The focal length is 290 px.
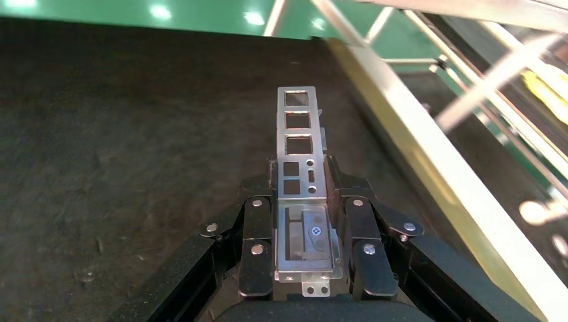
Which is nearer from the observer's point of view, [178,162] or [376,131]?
[178,162]

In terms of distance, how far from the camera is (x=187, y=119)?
10.47 inches

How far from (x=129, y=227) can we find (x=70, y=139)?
0.264 feet

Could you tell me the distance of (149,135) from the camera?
9.53 inches

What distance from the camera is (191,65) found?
0.983ft

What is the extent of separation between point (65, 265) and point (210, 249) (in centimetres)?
14.0

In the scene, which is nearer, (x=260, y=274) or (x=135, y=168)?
(x=260, y=274)

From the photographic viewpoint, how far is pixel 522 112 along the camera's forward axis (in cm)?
74.2

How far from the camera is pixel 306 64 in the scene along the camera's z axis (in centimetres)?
38.5

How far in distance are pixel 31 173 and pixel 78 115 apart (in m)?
0.055

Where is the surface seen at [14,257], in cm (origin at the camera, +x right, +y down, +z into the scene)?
(-15.9, 5.5, 17.1)

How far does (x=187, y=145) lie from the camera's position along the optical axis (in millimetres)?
254

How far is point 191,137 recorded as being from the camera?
259mm

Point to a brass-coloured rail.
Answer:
[401, 133]

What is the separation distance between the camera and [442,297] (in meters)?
0.089

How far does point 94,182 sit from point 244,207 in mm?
149

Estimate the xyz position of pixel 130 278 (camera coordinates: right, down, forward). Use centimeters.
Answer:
(-10.2, 7.5, 19.1)

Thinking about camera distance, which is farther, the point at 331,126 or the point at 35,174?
the point at 331,126
